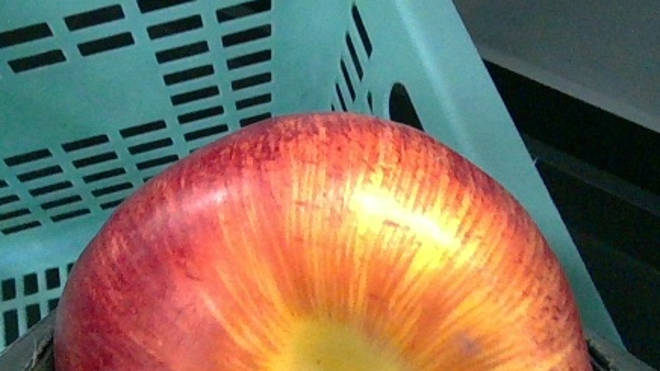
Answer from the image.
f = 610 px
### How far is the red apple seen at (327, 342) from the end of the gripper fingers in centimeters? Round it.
3 cm

